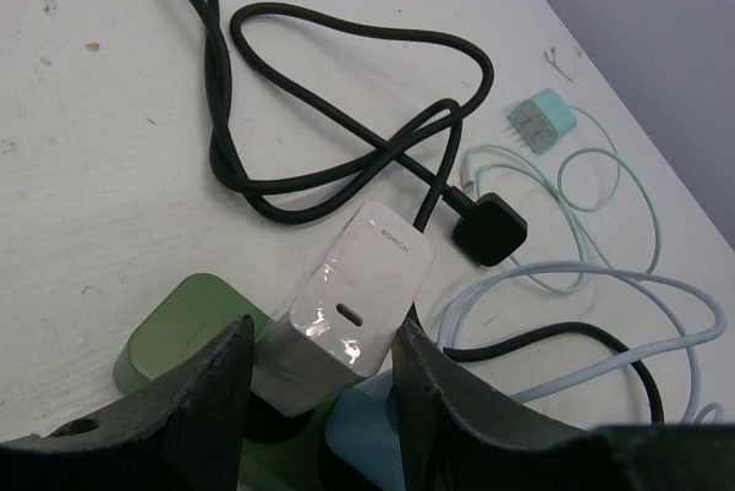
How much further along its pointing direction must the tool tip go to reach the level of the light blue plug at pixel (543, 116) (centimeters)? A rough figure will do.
25 cm
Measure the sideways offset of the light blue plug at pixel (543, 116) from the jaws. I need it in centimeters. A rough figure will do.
Right by 16 cm
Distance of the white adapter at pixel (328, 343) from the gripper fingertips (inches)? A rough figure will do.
1 in
